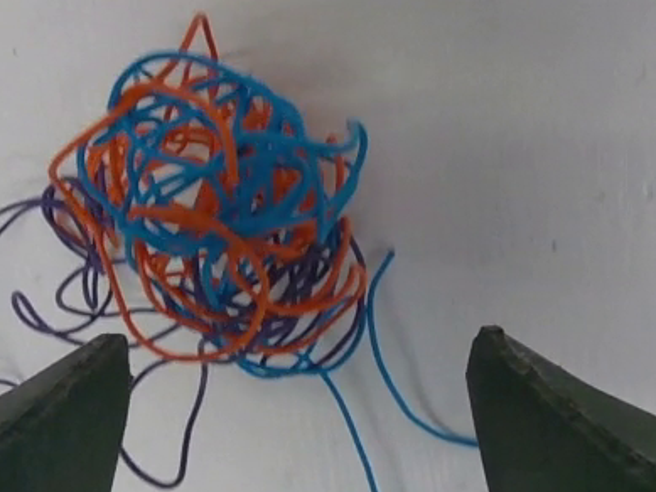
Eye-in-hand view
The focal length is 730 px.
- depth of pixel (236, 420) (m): 0.251
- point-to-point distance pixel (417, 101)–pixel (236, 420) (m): 0.124
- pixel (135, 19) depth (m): 0.243
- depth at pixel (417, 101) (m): 0.213
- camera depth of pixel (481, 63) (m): 0.206
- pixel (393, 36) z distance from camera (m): 0.213
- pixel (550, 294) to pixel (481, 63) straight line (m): 0.068
